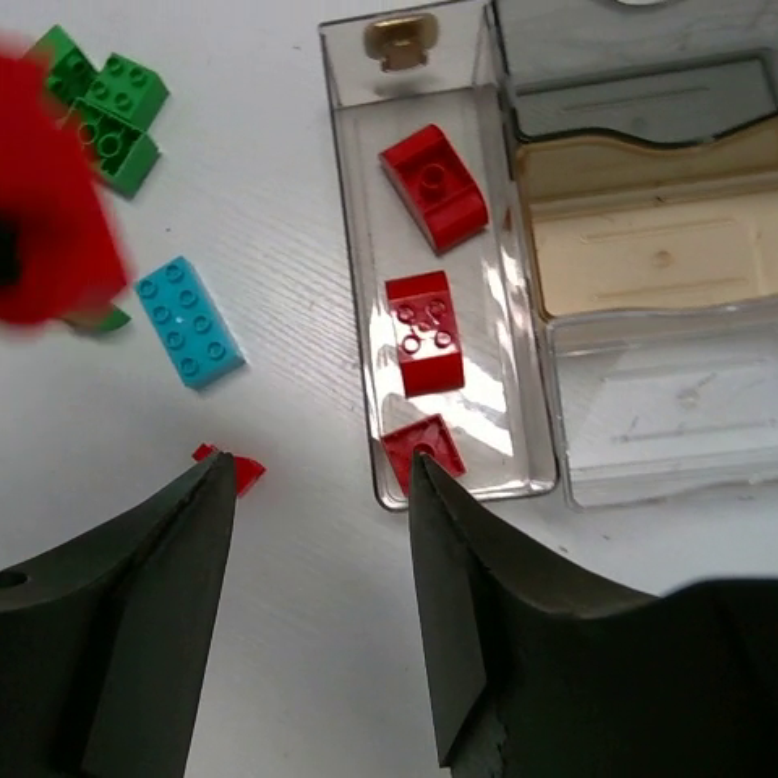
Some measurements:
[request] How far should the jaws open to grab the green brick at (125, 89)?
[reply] Close to 1.5 inches.
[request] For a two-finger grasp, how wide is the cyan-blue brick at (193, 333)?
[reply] I'd put it at 1.3 inches.
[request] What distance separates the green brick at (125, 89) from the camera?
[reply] 13.8 inches or so.
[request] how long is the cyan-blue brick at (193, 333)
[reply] 2.6 inches end to end.
